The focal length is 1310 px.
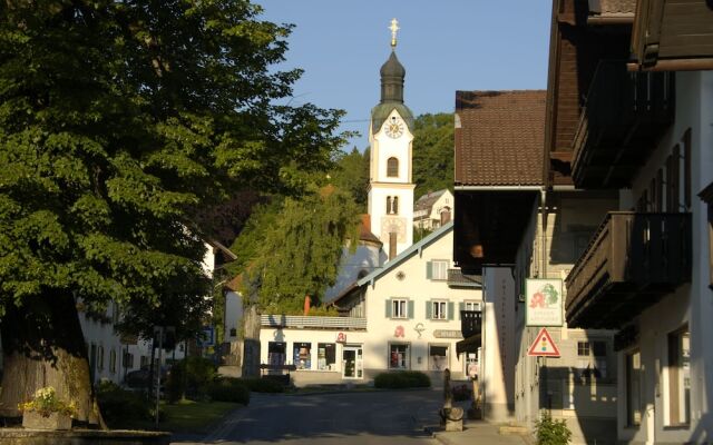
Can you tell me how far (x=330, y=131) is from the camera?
84.4ft

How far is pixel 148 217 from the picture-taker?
23.9 metres

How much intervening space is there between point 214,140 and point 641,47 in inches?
620

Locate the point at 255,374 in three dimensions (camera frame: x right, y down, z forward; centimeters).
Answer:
(-567, 856, 7388)

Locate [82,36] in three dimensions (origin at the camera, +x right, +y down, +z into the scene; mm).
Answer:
(-4643, -3168, 22281)

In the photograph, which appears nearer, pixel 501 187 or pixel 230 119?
pixel 230 119

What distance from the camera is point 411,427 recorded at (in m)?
39.7

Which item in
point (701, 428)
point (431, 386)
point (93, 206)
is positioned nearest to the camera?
point (701, 428)

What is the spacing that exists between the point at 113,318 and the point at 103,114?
34660mm

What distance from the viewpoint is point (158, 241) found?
24234 millimetres

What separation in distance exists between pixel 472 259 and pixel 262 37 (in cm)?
1901

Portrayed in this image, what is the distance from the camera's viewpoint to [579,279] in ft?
76.2

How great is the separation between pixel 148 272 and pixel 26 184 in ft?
9.77

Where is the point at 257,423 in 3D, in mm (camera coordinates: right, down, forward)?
(-2932, 5980, 39031)

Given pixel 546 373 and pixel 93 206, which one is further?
pixel 546 373

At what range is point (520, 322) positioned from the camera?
37531 millimetres

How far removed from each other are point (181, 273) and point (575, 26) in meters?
8.91

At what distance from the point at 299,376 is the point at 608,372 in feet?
151

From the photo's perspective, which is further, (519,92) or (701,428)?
(519,92)

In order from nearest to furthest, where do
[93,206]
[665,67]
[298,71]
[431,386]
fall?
[665,67]
[93,206]
[298,71]
[431,386]

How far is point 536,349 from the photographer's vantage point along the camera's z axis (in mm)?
27422

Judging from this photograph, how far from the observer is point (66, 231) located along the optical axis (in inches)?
855

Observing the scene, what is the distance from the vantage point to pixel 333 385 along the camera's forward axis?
75.1 metres
